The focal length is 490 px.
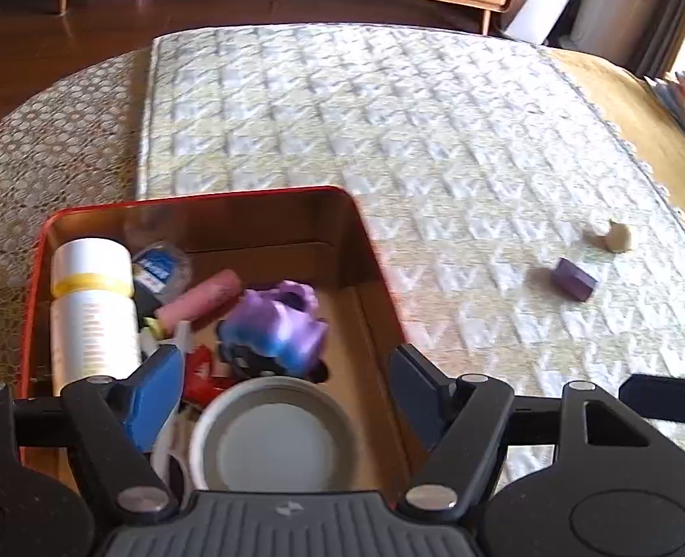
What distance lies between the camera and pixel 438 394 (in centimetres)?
10.7

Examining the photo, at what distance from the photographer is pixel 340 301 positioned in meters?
0.309

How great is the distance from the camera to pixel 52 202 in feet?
1.064

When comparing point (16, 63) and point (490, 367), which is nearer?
point (490, 367)

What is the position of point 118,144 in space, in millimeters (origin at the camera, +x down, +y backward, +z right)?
(-111, -371, -186)

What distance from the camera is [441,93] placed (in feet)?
1.576

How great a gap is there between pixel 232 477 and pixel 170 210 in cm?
14.9

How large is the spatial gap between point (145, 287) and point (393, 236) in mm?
177

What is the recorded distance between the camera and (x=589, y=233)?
0.396 meters

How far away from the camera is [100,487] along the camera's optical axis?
60 mm

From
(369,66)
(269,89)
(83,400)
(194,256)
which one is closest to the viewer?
(83,400)

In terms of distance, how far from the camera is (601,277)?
0.368m

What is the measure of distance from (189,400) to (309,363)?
6.4 centimetres

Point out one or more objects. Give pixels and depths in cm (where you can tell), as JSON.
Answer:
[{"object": "purple block", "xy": [574, 277], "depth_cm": 34.2}, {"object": "pink tube", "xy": [200, 295], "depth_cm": 27.0}, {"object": "yellow band", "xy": [92, 283]}, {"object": "red tin box", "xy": [358, 234], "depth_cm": 28.1}, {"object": "mat", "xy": [359, 114], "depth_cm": 43.4}, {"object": "beige block", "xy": [615, 237], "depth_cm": 37.9}]

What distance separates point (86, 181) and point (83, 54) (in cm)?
124.1

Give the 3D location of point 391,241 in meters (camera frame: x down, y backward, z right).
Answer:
(-0.026, -0.351, 0.035)

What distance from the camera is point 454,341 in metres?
0.311
